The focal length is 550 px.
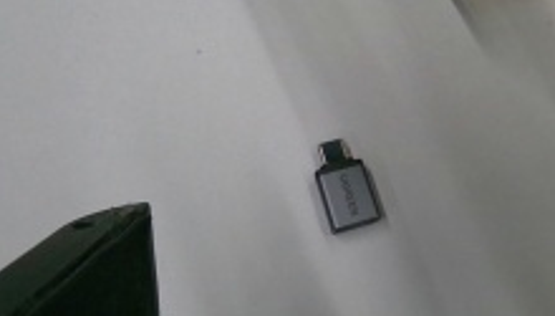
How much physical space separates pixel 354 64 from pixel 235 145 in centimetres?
4.5

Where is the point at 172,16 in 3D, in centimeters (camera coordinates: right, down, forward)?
(-3.2, -4.5, 18.5)

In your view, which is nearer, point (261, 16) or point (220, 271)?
point (220, 271)

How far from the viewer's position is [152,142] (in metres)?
0.169

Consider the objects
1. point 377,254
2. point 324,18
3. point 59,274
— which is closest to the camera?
point 59,274

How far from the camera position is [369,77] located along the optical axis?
173 mm

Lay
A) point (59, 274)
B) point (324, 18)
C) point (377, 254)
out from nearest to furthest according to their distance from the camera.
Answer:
point (59, 274), point (377, 254), point (324, 18)

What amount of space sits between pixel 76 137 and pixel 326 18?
84mm

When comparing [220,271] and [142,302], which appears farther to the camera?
[220,271]

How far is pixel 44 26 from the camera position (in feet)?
0.609

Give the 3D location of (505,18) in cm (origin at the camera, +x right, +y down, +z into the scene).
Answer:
(7.7, -4.7, 17.8)

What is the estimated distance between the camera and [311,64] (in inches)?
6.91

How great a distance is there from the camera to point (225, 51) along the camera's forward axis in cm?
17.9

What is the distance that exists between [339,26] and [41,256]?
0.128 m

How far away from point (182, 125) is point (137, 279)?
0.089 meters

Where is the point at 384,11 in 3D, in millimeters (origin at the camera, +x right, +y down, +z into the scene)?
(36, -49, 181)

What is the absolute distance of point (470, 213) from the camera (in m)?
0.155

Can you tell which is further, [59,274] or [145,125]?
[145,125]

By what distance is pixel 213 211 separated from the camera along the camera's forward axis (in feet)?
0.527

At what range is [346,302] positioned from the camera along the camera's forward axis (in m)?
0.149

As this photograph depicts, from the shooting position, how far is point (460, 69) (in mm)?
172

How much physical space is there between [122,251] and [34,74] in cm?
11.6

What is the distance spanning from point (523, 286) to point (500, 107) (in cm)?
5.7
